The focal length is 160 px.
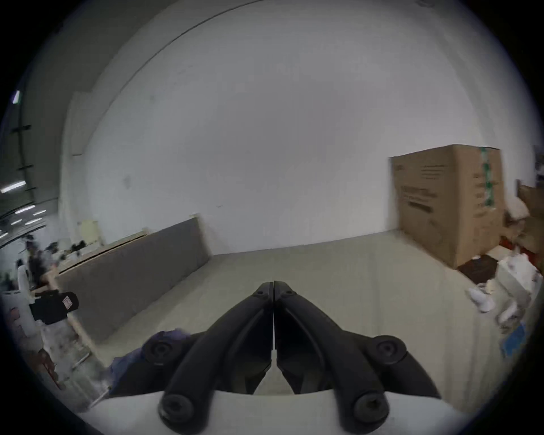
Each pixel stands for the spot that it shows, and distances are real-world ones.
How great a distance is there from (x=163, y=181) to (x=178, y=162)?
0.257 metres

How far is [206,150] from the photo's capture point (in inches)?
43.73

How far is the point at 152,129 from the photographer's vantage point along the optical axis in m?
1.169

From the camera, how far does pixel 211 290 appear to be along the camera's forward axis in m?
0.741

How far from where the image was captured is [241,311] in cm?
7.3

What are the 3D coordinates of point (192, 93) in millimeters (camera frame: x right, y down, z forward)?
(-696, -1088, 1012)

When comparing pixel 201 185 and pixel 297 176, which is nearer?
pixel 297 176

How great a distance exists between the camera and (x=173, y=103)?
3.497 ft

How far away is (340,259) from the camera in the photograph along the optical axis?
0.772m

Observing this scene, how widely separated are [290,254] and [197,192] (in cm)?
87.4

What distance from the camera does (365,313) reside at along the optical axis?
39.4 centimetres

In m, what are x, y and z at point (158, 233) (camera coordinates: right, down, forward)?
(-0.717, 0.100, 0.848)

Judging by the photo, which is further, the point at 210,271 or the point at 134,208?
the point at 134,208

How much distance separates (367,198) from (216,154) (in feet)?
3.653

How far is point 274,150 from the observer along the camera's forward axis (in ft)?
3.297

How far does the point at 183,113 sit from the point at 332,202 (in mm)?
1420

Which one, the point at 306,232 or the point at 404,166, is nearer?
the point at 404,166

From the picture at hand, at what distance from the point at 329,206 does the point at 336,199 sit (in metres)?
0.064

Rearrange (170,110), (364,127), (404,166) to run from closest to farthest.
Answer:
(404,166) → (364,127) → (170,110)

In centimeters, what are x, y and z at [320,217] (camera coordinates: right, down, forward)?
(32.4, 0.0, 104.1)

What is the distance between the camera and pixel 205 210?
1.234 m

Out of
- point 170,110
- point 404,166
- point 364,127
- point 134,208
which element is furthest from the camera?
point 134,208

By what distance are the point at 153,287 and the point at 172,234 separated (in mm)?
383
